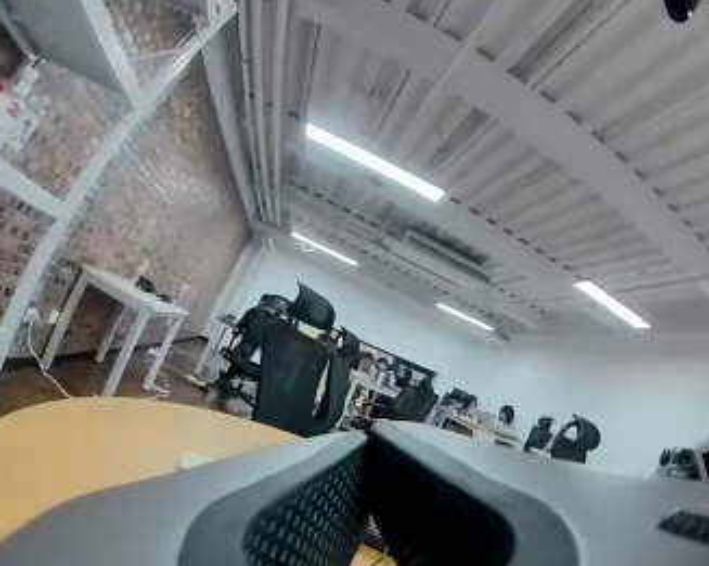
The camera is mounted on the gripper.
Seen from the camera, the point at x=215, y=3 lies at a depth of 34 in.
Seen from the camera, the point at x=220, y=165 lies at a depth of 118 in.
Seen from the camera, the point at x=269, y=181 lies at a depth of 151 in.
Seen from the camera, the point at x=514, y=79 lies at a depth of 65 in.
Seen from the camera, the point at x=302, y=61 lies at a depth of 89 in.
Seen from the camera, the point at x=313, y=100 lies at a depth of 105 in.
